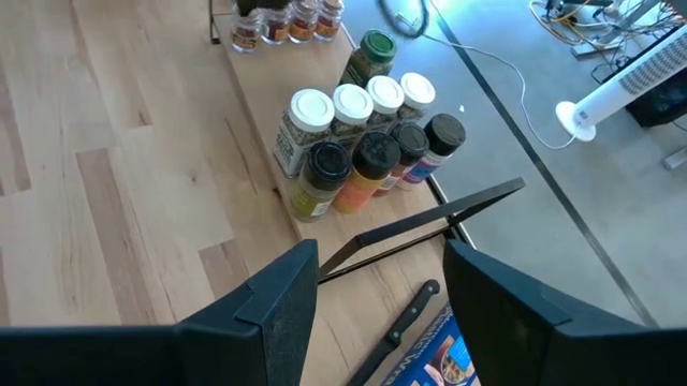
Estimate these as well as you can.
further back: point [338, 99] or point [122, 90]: point [122, 90]
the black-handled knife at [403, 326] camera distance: 42 cm
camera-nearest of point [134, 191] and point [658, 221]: point [134, 191]
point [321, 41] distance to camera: 54 cm
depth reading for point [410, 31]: 207 cm
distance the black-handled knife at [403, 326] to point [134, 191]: 36 cm
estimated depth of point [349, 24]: 192 cm
